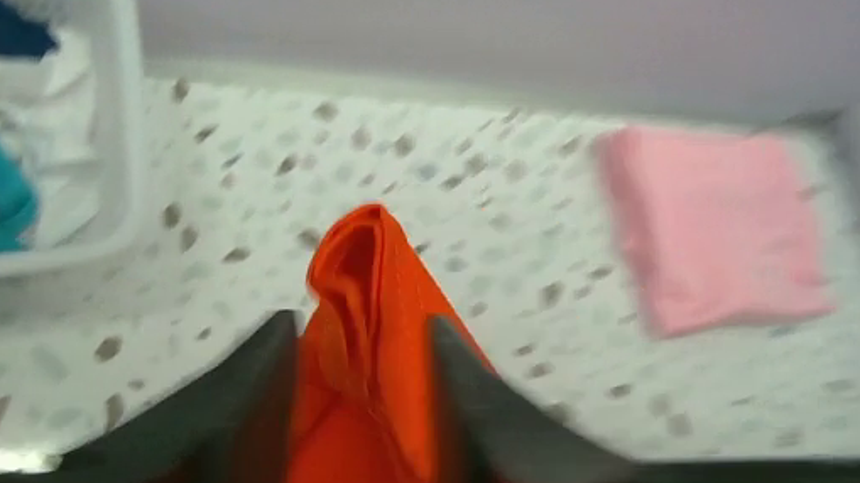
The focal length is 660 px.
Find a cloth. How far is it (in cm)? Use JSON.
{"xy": [715, 220], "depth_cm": 63.2}
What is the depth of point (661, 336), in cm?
60.1
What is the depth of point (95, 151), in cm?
48.8
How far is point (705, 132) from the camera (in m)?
0.68
